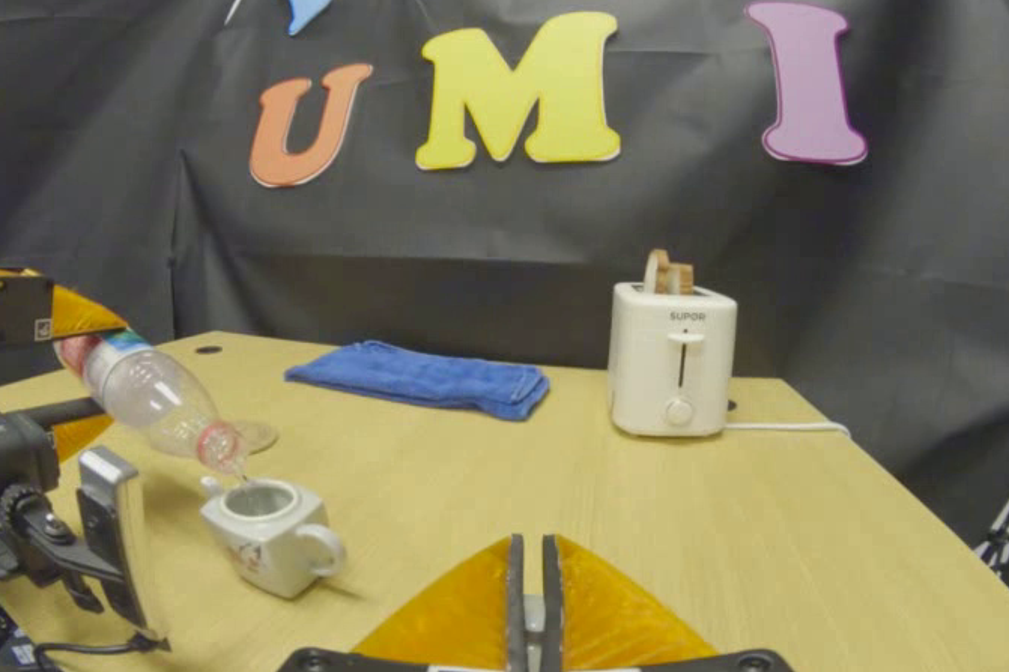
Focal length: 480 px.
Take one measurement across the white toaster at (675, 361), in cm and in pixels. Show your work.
Physical size ~ 12.7 cm
Edge pixels: (610, 356), (731, 366)
Size in the image = sqrt((731 - 610)**2 + (366 - 356)**2) = 121 px
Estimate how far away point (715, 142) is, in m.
0.577
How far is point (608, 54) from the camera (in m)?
0.613
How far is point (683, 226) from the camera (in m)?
0.628
